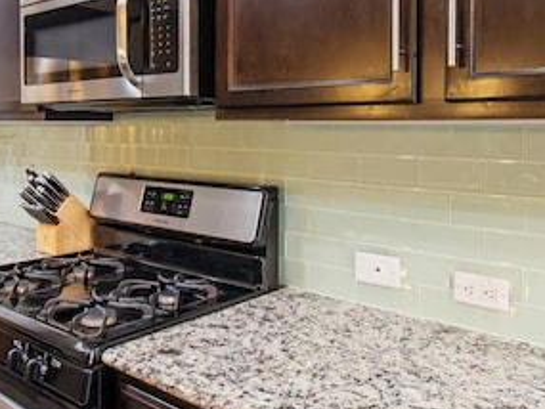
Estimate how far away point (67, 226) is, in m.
2.18
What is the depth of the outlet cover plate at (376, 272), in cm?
152.6
